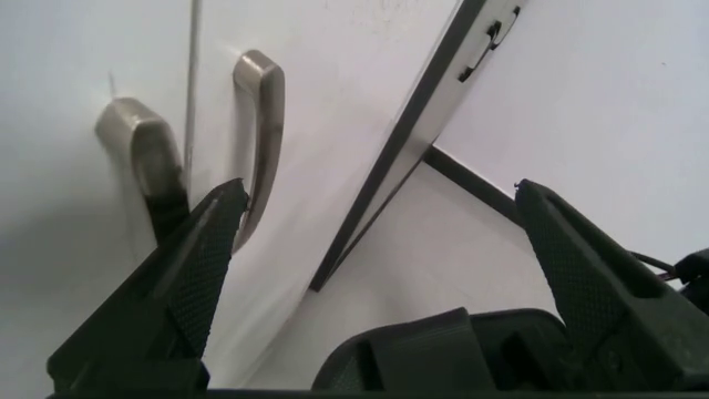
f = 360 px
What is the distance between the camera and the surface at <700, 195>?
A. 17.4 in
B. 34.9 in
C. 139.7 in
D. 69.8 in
B
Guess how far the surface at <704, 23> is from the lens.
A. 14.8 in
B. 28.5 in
B
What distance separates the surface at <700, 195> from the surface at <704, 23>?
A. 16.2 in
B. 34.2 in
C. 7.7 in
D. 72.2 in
A
